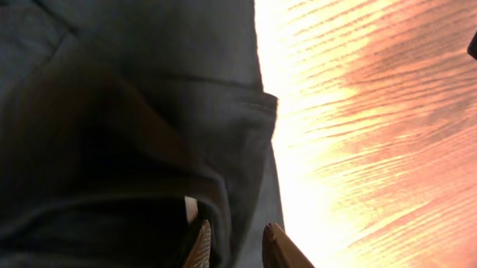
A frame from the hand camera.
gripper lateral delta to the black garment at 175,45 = 44 millimeters to the left
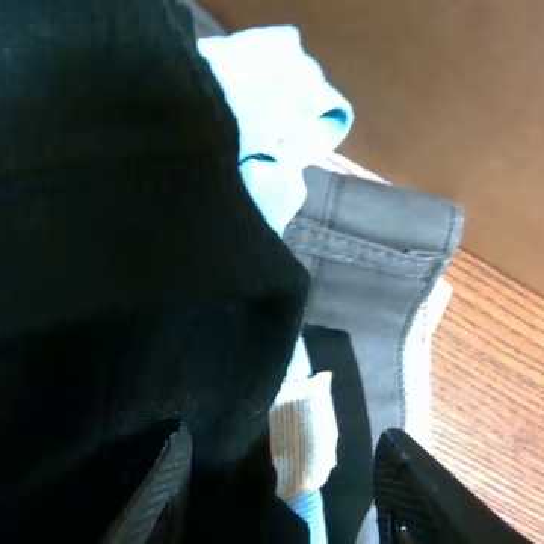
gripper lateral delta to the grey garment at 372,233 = 25 millimeters to the right
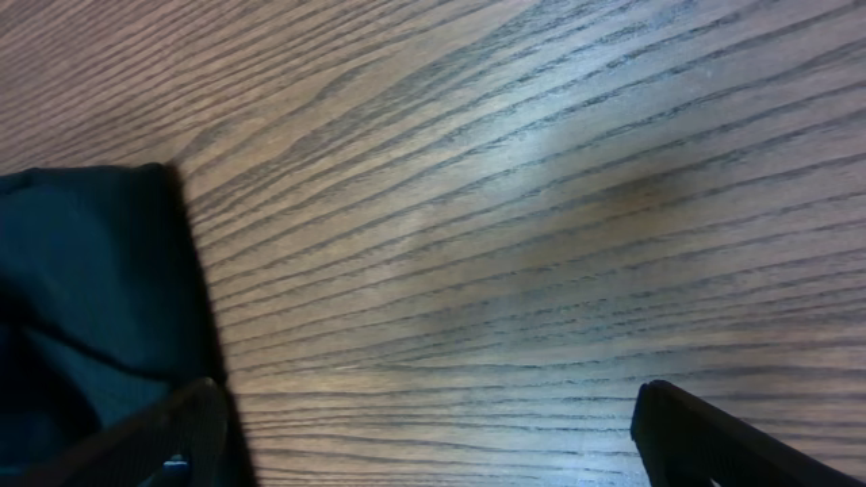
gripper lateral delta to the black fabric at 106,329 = 146 millimeters to the left
